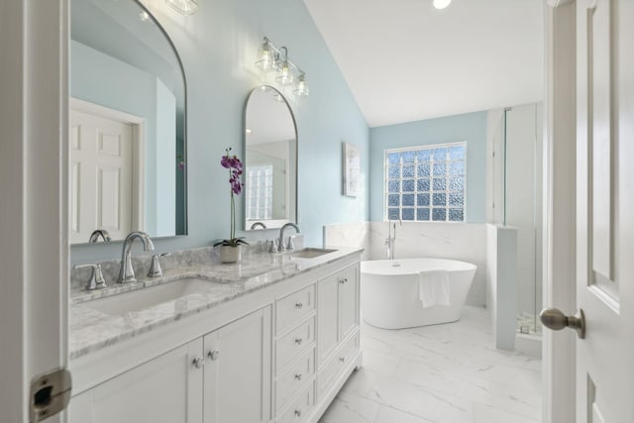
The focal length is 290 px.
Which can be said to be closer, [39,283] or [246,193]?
[39,283]

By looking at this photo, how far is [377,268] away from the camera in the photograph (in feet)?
12.1

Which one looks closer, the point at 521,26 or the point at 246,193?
the point at 246,193

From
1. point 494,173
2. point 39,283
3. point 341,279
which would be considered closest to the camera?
point 39,283

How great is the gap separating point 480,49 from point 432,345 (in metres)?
2.77

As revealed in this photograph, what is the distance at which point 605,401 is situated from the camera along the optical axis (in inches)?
21.7

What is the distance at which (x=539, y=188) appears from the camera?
2.45m

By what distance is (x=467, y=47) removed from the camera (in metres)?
2.72

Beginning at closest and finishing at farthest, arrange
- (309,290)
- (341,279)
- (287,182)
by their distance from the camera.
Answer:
(309,290) < (341,279) < (287,182)

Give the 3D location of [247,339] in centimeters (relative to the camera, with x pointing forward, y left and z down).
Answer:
(113, 27, 50)

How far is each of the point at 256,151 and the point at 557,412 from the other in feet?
6.59

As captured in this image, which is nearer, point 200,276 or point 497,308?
point 200,276

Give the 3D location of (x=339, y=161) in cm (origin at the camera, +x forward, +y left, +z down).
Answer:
(337, -26, -57)

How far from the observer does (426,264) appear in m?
3.76

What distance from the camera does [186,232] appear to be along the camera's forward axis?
1549 mm

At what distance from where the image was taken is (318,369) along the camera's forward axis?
1.65 metres

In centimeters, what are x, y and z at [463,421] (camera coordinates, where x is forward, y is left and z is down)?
(168, -84, 121)

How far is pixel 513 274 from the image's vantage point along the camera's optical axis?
2473 millimetres

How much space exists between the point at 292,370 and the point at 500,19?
10.0 feet

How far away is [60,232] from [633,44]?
88 cm

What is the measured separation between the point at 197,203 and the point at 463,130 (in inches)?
138

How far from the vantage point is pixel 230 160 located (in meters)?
1.67

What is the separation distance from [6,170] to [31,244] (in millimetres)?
85
